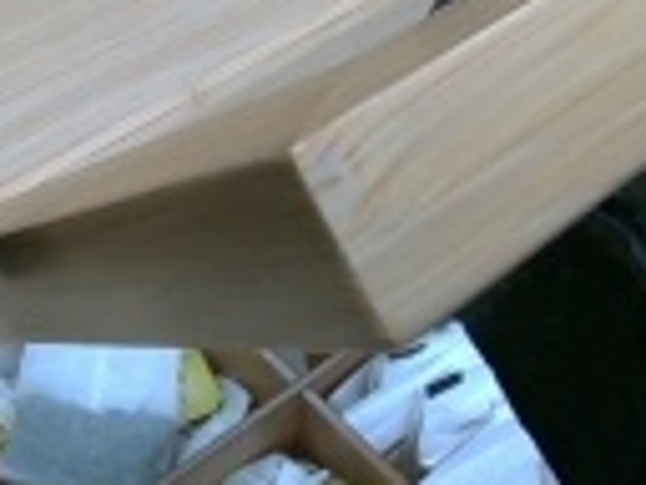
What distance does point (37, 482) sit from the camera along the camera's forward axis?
0.768 feet

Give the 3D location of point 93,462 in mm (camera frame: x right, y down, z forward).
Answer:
(-52, 49, 241)

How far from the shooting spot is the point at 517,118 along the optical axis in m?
0.078

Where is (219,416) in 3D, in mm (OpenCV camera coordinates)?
(-25, 40, 256)

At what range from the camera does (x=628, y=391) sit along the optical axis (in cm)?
8.9

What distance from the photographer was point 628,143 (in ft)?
0.271

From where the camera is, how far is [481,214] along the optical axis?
7.6 centimetres

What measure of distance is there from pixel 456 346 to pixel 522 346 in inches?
6.05

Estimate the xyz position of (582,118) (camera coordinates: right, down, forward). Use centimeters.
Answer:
(1.8, -0.9, 8.0)

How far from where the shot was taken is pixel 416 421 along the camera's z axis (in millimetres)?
252

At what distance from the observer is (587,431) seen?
96 millimetres

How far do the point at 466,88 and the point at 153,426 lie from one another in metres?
0.191

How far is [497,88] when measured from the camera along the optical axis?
0.251 ft

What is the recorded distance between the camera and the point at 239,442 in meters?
0.241
